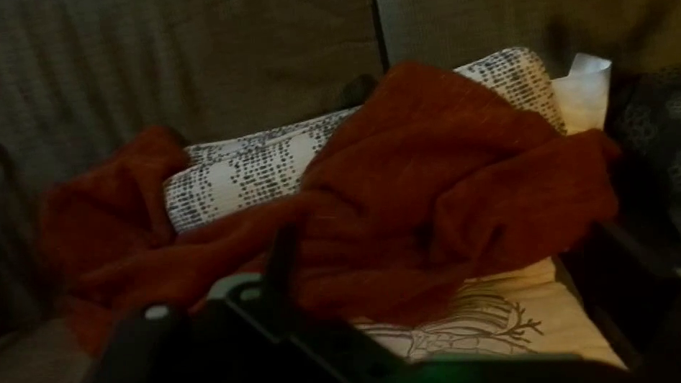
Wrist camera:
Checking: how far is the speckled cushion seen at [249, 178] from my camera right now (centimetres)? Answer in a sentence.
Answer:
From the lens, the speckled cushion seen at [249, 178] is about 71.8 centimetres away.
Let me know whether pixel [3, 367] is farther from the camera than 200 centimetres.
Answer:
no
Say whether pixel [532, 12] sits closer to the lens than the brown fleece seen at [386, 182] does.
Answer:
no
